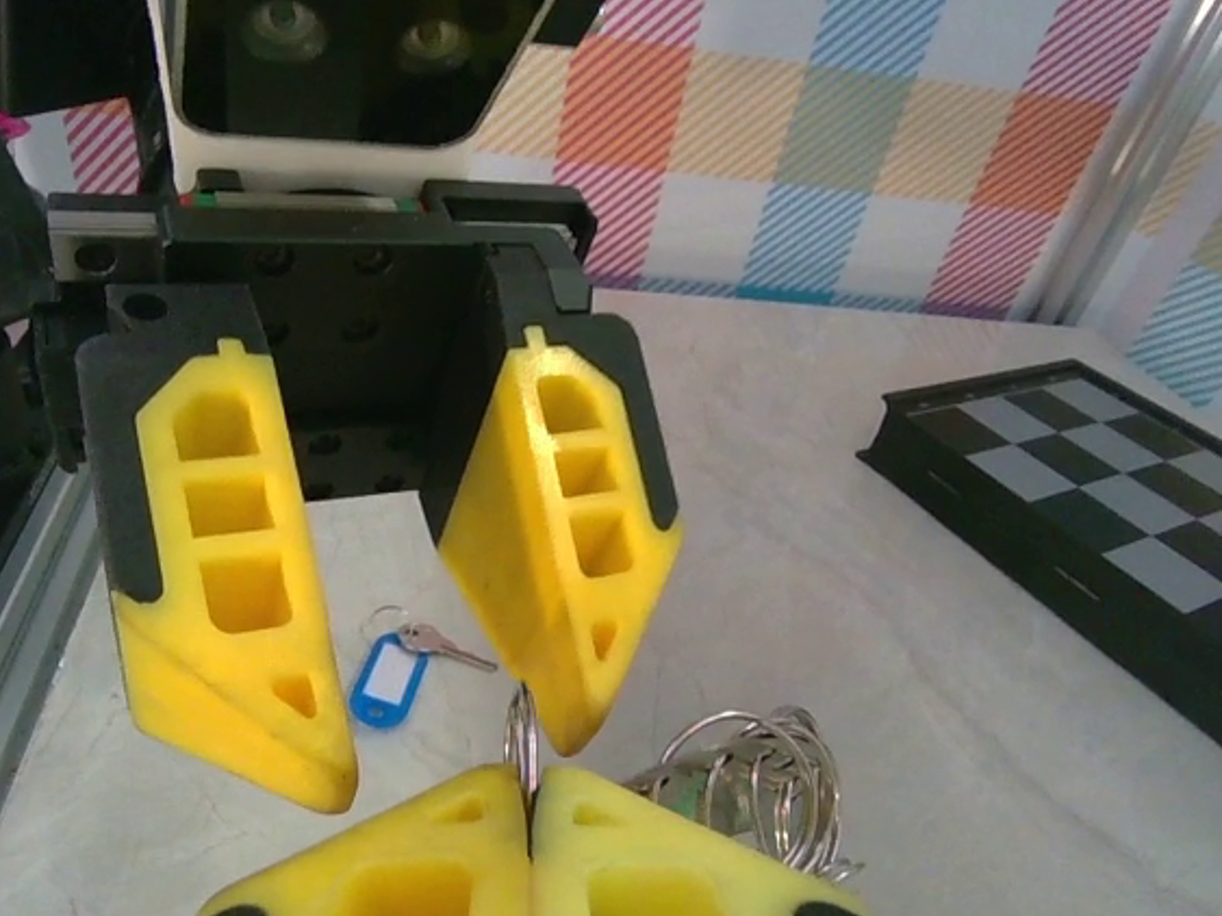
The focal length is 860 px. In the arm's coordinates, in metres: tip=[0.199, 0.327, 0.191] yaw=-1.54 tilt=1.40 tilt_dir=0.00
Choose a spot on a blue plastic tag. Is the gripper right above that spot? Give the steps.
Blue plastic tag: at (389, 678)
Where the gripper would land: below the picture
Offset right in the picture ≈ -0.024 m
Offset up in the picture ≈ 0.167 m
Picture right, in the arm's axes = (cos(yaw), sin(yaw)) = (cos(-1.54), sin(-1.54)) = (0.031, -1.000)
Picture up, in the arm's axes = (-sin(yaw), cos(yaw)) = (1.000, 0.031)
Move = offset right × picture right + offset up × picture up = -0.024 × (0.031, -1.000) + 0.167 × (1.000, 0.031) = (0.166, 0.029) m
Goal = tip + move = (0.199, 0.327) + (0.166, 0.029) = (0.365, 0.356) m
Length of the move = √(0.166² + 0.029²) = 0.169 m
Lined up (within 0.02 m)? 0.169 ≥ 0.02, so no
